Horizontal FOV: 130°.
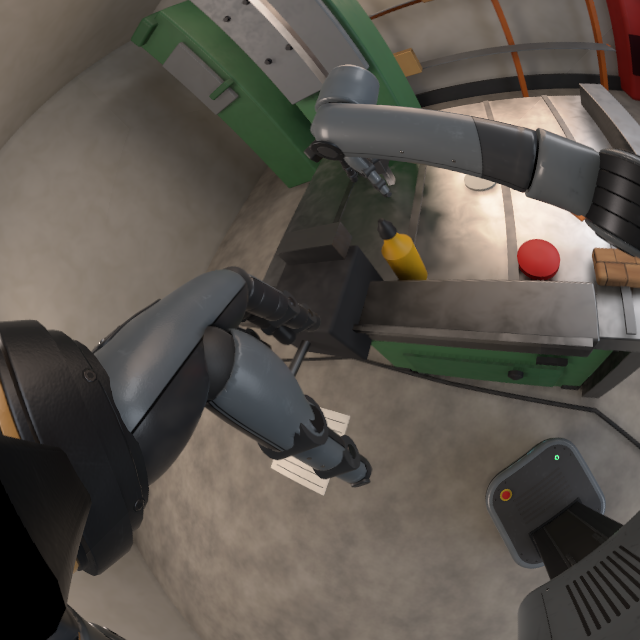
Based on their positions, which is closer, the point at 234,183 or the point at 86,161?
the point at 86,161

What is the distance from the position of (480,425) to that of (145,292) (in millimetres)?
3577

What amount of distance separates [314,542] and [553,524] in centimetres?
125.0

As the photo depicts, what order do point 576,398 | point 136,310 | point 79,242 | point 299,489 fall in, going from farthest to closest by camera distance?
point 136,310 > point 79,242 > point 299,489 > point 576,398

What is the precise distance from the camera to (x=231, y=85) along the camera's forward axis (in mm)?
2015

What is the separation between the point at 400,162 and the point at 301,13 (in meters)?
0.626

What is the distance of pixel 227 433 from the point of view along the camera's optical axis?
6.743 ft

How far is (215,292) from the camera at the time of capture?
0.325 feet

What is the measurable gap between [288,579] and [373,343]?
1.551 m

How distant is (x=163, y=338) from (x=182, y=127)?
4.518 meters

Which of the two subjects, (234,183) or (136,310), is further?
(234,183)

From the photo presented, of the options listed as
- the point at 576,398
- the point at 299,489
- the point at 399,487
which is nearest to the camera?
the point at 576,398

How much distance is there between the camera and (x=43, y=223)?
74.76 inches

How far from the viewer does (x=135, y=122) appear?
2.516 m

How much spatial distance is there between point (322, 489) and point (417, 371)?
863 mm

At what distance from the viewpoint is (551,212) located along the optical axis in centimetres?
47.8

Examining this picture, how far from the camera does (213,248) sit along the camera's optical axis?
375.0 centimetres

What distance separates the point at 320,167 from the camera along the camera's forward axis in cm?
118.1

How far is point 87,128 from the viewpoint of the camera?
203.5cm

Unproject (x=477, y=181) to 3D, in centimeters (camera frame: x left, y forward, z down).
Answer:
(-43.6, 63.4, -38.4)

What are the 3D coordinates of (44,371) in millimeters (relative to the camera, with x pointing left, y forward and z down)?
(49, 33, 9)

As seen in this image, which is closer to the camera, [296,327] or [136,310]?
[296,327]

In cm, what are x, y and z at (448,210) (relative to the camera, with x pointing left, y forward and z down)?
(-34.3, 66.2, -29.2)
